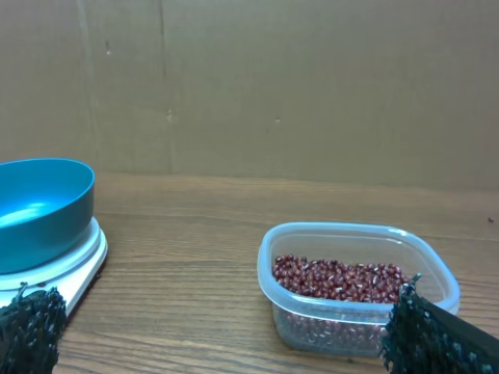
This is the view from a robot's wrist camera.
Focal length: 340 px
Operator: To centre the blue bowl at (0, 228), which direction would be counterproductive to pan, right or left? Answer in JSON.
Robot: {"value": "right"}
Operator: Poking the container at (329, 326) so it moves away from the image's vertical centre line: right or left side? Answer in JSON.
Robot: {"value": "left"}
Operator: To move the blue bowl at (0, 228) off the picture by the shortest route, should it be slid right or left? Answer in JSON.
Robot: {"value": "left"}
